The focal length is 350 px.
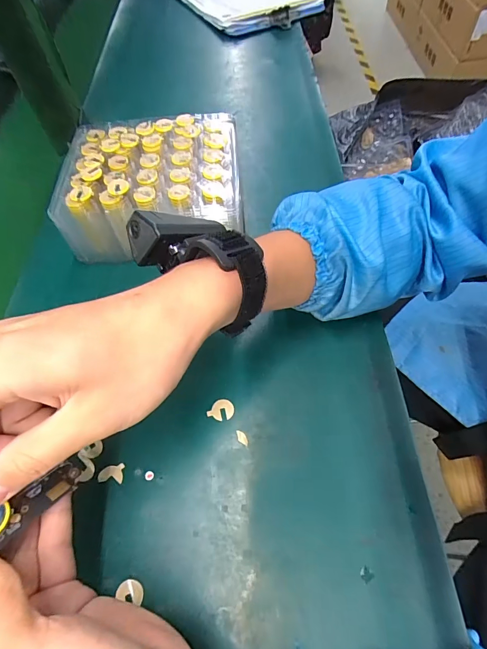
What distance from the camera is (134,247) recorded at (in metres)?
0.238

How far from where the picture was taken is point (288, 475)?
0.864 feet

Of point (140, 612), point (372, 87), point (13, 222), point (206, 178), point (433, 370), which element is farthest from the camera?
point (372, 87)

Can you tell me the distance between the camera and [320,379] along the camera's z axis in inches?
11.70

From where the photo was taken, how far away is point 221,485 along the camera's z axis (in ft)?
0.858

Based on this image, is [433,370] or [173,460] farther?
[433,370]

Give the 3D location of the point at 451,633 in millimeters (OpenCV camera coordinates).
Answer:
(127, 189, 218)

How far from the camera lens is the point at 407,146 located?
2.239ft

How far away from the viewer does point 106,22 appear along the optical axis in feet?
2.902

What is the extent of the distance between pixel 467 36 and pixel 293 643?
2490 mm

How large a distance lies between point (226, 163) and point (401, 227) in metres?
0.171

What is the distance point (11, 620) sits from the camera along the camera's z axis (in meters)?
0.141

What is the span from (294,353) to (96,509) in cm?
19.2

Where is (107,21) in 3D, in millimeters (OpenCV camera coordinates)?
(-339, -755, 877)

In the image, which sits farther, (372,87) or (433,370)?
(372,87)

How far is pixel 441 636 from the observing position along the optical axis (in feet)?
0.711

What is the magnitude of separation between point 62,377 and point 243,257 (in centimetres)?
11.4

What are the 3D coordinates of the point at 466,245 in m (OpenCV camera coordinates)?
(0.170, -0.060, 0.268)

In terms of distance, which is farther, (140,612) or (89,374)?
(140,612)

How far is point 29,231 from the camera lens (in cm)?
57.6

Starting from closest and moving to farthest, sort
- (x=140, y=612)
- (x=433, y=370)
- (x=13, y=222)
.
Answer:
(x=140, y=612) < (x=433, y=370) < (x=13, y=222)

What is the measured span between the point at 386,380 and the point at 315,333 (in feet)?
0.229

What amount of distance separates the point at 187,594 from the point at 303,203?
279 mm
